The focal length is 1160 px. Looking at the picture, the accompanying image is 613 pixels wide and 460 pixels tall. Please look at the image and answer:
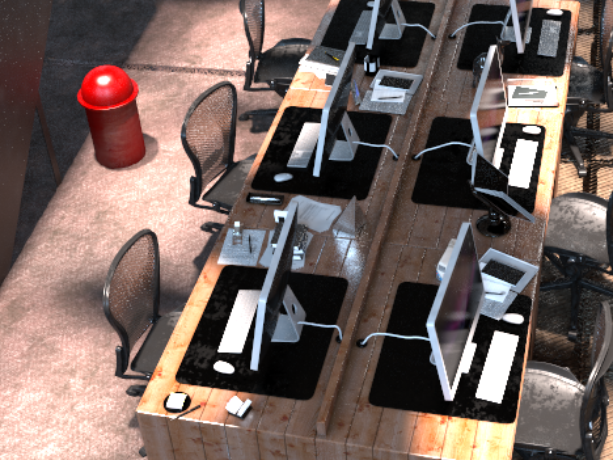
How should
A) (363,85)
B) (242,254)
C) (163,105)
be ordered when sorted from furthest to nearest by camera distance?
(163,105) → (363,85) → (242,254)

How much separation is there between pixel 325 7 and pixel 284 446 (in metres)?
5.17

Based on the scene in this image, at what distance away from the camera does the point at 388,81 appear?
7394 millimetres

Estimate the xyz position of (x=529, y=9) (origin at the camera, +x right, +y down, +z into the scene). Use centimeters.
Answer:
(150, -148, 774)

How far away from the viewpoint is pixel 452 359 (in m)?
5.25

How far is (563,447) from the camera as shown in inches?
215

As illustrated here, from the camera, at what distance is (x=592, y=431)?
215 inches

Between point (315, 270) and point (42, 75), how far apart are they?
3.95 meters

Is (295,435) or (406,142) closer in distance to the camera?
(295,435)

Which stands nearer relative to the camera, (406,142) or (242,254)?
(242,254)

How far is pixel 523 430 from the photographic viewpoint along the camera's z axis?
556 cm

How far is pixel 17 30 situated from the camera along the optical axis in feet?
23.7

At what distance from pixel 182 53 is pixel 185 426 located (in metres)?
4.49

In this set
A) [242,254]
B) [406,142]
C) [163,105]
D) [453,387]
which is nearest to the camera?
[453,387]

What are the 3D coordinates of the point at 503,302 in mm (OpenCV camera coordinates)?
(995, 363, 5835)

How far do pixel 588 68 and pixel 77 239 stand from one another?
3.61 m

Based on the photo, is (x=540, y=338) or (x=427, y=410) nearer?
(x=427, y=410)

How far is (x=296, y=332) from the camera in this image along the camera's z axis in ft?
18.6

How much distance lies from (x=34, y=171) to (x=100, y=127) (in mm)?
631

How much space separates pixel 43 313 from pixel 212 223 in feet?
3.95

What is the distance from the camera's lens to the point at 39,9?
7.48 m

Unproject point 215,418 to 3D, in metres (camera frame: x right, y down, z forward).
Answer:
(-0.42, 0.87, 5.40)

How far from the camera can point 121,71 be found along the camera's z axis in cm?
787
